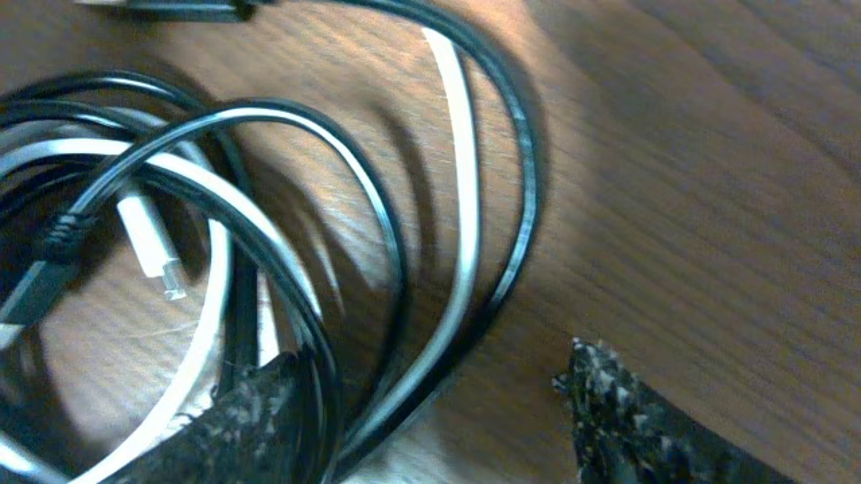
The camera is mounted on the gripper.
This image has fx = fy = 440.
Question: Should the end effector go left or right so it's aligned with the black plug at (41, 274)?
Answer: left

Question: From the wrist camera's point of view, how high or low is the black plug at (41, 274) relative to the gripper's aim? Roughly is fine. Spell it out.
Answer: up by one inch

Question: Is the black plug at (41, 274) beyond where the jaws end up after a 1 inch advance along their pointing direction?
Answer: no

